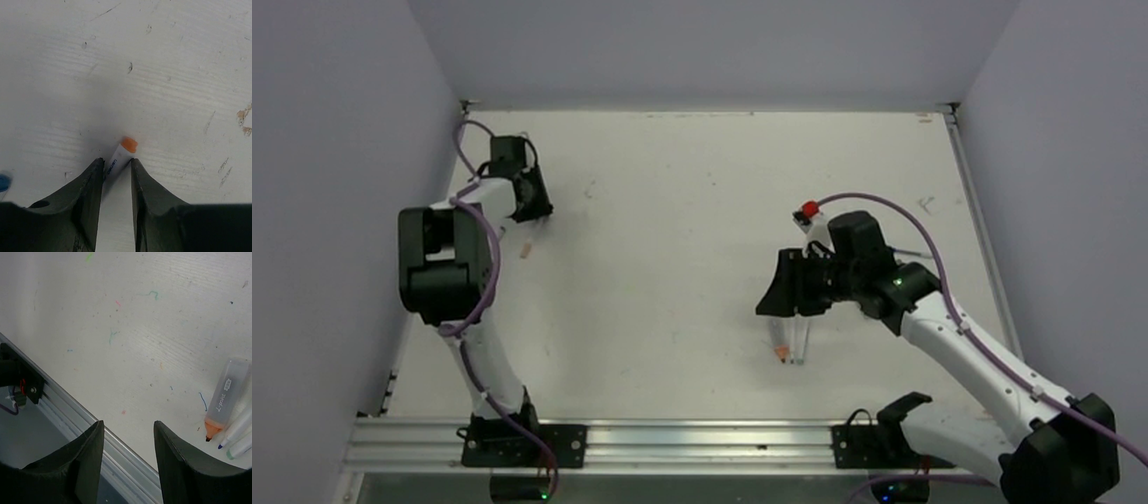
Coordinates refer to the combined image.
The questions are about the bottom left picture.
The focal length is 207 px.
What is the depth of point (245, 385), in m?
0.221
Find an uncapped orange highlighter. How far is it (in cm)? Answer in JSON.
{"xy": [226, 399], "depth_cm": 22.2}
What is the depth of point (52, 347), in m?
0.421
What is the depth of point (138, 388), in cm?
30.8
